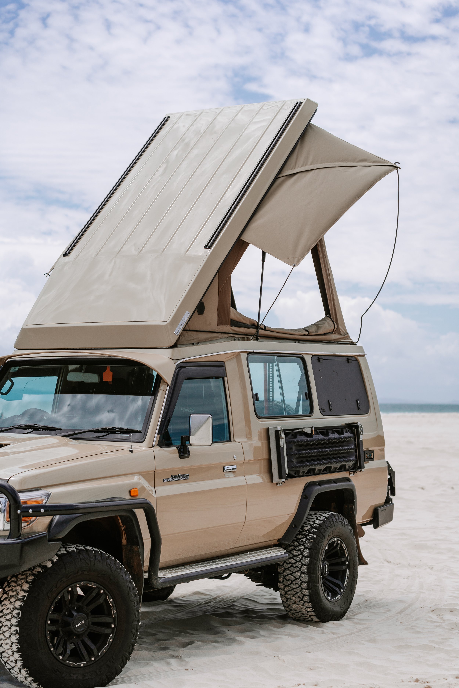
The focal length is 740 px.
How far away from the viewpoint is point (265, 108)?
7.78 meters

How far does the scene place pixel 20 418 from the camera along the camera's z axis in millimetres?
5973

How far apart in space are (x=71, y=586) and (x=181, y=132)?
16.9 ft

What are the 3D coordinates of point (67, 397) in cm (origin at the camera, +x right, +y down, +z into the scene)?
(-128, 42, 588)

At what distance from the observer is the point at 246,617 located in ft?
24.1

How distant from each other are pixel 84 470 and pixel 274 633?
279 cm

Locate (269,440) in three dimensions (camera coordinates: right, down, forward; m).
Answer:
(0.35, 0.86, 6.61)

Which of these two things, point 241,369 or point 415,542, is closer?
point 241,369

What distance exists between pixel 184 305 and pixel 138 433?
114 centimetres

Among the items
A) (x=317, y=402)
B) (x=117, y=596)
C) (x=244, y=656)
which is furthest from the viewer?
(x=317, y=402)

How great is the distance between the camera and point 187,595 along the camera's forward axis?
27.3 ft

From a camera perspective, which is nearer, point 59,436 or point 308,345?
point 59,436

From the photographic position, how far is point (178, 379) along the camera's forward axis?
5.79m

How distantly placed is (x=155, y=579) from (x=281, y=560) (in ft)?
5.25

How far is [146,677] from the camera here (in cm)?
530

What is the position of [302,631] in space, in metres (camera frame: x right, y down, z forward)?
(0.66, 2.61, 6.75)

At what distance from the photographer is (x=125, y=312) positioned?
243 inches

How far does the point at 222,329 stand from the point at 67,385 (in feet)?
4.82

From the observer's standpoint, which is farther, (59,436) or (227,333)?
(227,333)

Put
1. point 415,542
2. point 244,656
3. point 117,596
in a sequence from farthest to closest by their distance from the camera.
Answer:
point 415,542 → point 244,656 → point 117,596

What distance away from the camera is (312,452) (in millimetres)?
7004

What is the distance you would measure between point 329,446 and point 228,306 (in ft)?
5.69

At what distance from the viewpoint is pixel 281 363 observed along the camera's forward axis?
23.1 ft
